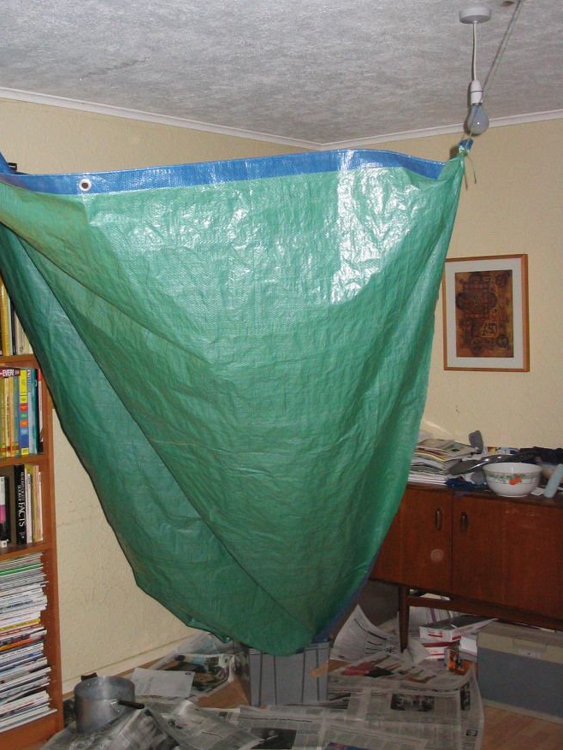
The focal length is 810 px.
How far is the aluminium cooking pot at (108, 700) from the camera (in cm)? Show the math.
Edge pixels: (74, 700), (135, 700)
Real span ≈ 20.7 cm
Apparent span = 135 − 74 = 61 px
Depth = focal length × real span ÷ apparent span = 810 × 20.7 ÷ 61 = 274.9 cm
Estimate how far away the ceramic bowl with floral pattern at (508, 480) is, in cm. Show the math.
Edge pixels: (483, 474), (541, 474)
Real span ≈ 22.2 cm
Apparent span = 541 − 483 = 58 px
Depth = focal length × real span ÷ apparent span = 810 × 22.2 ÷ 58 = 310.0 cm
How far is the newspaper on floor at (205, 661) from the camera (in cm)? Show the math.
Edge pixels: (151, 667), (246, 660)
Real span ≈ 38.0 cm
Apparent span = √((246 − 151)² + (667 − 660)²) = 95 px
Depth = focal length × real span ÷ apparent span = 810 × 38.0 ÷ 95 = 324.0 cm
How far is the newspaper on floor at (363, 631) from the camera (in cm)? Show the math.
Edge pixels: (331, 648), (398, 648)
Real span ≈ 27.9 cm
Apparent span = 398 − 331 = 67 px
Depth = focal length × real span ÷ apparent span = 810 × 27.9 ÷ 67 = 337.3 cm
